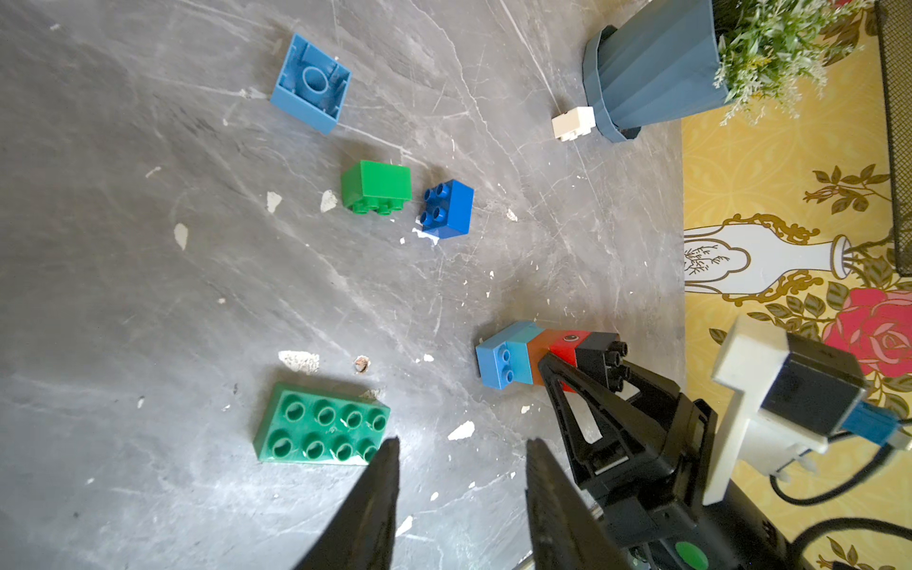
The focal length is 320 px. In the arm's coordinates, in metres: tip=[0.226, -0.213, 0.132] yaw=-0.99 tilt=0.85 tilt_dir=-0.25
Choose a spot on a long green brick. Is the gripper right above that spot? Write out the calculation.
Long green brick: at (320, 427)
Spot straight below the gripper: (323, 378)
Gap right in the image ≈ -0.007 m
Gap up in the image ≈ -0.019 m
Image right, in the arm's axes = (cos(yaw), sin(yaw)) = (cos(-0.99), sin(-0.99)) = (0.549, -0.836)
Image up, in the arm's axes = (-sin(yaw), cos(yaw)) = (0.836, 0.549)
Move = gap right × image right + gap up × image up = -0.007 × (0.549, -0.836) + (-0.019) × (0.836, 0.549) = (-0.020, -0.005) m
New position = tip + move = (0.226, -0.213) + (-0.020, -0.005) = (0.206, -0.218) m
Length of the move = √((-0.020)² + (-0.005)²) = 0.021 m
Lined up (within 0.02 m)? 0.021 ≥ 0.02, so no
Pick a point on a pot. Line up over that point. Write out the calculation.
Pot: at (651, 73)
Spot straight below the gripper: (323, 378)
Gap right in the image ≈ 0.311 m
Gap up in the image ≈ 0.272 m
Image right, in the arm's axes = (cos(yaw), sin(yaw)) = (cos(-0.99), sin(-0.99)) = (0.549, -0.836)
Image up, in the arm's axes = (-sin(yaw), cos(yaw)) = (0.836, 0.549)
Move = gap right × image right + gap up × image up = 0.311 × (0.549, -0.836) + 0.272 × (0.836, 0.549) = (0.398, -0.111) m
New position = tip + move = (0.226, -0.213) + (0.398, -0.111) = (0.624, -0.324) m
Length of the move = √(0.398² + (-0.111)²) = 0.413 m
Lined up before moving (within 0.02 m)? 0.413 ≥ 0.02, so no
